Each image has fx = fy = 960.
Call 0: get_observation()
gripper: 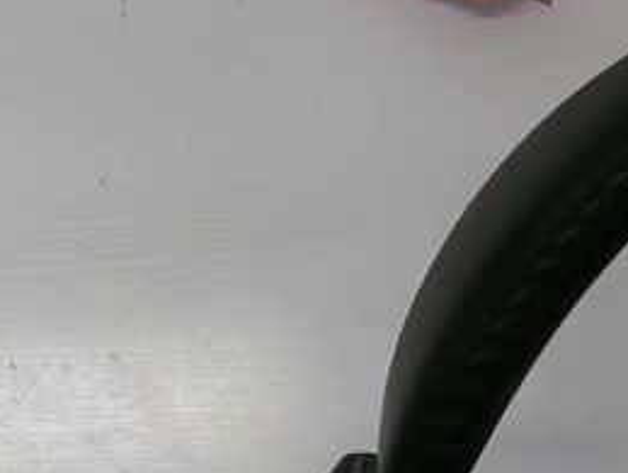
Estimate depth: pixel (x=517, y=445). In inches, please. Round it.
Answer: 21
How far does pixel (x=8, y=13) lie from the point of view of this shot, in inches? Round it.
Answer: 22
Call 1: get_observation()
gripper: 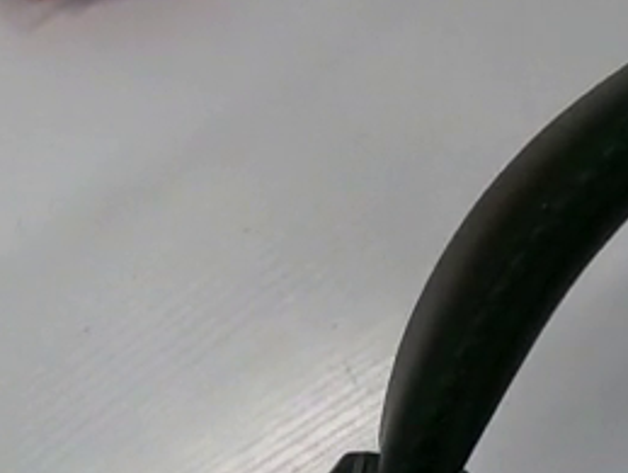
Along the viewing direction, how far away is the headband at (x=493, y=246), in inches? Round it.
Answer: 4
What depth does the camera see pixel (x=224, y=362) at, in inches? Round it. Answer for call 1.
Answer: 16
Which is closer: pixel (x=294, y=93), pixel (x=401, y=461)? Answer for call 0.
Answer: pixel (x=401, y=461)
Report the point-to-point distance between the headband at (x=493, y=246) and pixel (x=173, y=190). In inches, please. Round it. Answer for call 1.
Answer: 12
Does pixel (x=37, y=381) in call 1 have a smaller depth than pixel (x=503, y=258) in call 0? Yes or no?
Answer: No
